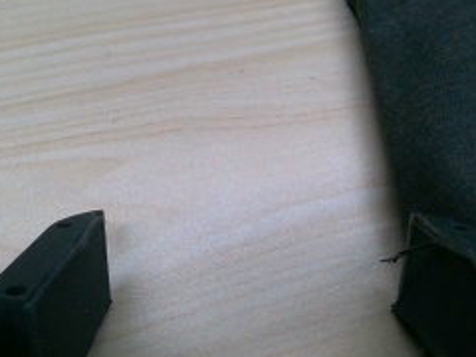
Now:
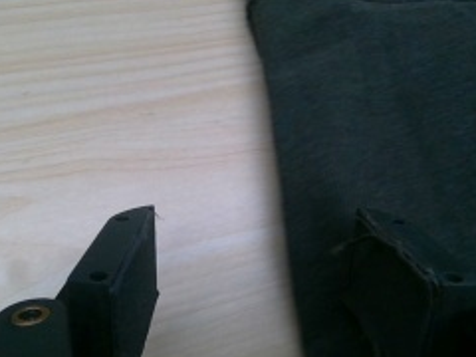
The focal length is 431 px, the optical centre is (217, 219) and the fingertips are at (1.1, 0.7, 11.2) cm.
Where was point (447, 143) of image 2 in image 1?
out of view
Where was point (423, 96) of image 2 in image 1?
out of view
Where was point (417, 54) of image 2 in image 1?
out of view
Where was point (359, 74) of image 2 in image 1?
[472, 16]
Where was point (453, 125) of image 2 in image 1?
out of view
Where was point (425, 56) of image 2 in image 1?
out of view
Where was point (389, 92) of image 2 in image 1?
out of view
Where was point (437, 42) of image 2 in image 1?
out of view
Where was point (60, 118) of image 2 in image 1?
[145, 77]
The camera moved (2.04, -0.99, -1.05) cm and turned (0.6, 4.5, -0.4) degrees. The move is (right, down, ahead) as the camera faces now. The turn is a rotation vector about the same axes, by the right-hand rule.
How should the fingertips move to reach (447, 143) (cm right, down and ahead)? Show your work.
In image 1: out of view, so can't triangulate
Estimated depth: about 14.3 cm
Right of the camera = (x - centre x) * depth / focal length = (447 - 217) * 14.3 / 431 = 7.6 cm
Down from the camera = (y - centre y) * depth / focal length = (143 - 219) * 14.3 / 431 = -2.5 cm
From the fingertips = (right, down, depth) - fingertips = (7.6, -2.5, 14.3) - (1.1, 0.7, 11.2) = (6.5, -3.2, 3.1) cm
If I closed now, would that point be between the fingertips? no
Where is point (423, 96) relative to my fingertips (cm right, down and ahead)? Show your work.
In image 1: out of view, so can't triangulate
Estimated depth: about 15.5 cm
Right of the camera = (x - centre x) * depth / focal length = (423 - 217) * 15.5 / 431 = 7.4 cm
Down from the camera = (y - centre y) * depth / focal length = (96 - 219) * 15.5 / 431 = -4.4 cm
From the fingertips = (right, down, depth) - fingertips = (7.4, -4.4, 15.5) - (1.1, 0.7, 11.2) = (6.3, -5.1, 4.3) cm
If I closed now, would that point be between the fingertips? no
